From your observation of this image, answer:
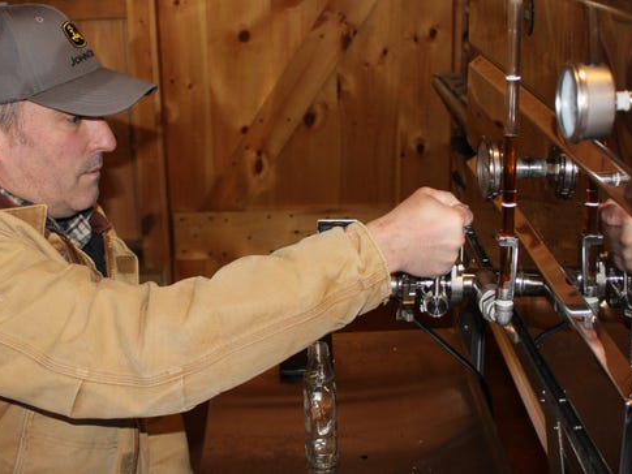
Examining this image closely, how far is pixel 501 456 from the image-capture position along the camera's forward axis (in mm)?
1555

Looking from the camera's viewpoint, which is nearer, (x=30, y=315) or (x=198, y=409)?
(x=30, y=315)

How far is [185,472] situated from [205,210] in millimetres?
2243

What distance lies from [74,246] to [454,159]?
2.12 m

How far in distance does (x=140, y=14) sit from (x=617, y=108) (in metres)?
2.91

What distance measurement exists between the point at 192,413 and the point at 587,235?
6.18 feet

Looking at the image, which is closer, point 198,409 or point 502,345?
point 502,345

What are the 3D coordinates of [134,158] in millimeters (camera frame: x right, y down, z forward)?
(-711, -310, 3794)

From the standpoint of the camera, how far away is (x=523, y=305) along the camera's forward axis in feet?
4.69

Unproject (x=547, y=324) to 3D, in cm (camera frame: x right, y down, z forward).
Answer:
(30, 11, 128)

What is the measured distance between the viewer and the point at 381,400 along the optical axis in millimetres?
1748

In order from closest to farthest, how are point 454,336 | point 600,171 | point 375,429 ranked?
point 600,171
point 375,429
point 454,336

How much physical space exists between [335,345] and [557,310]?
32.7 inches

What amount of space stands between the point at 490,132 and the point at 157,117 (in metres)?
2.24

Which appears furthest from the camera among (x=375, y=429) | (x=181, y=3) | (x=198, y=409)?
(x=181, y=3)

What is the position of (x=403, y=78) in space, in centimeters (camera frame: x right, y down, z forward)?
(34, -61, 378)

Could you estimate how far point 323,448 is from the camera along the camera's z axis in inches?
61.5

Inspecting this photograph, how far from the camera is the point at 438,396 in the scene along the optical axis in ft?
5.77

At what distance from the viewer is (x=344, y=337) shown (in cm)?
202

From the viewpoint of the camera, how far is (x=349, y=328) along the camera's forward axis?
2827 millimetres

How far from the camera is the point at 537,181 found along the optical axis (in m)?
1.31

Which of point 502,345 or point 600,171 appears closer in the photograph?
point 600,171

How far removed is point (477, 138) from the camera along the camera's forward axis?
6.41 feet
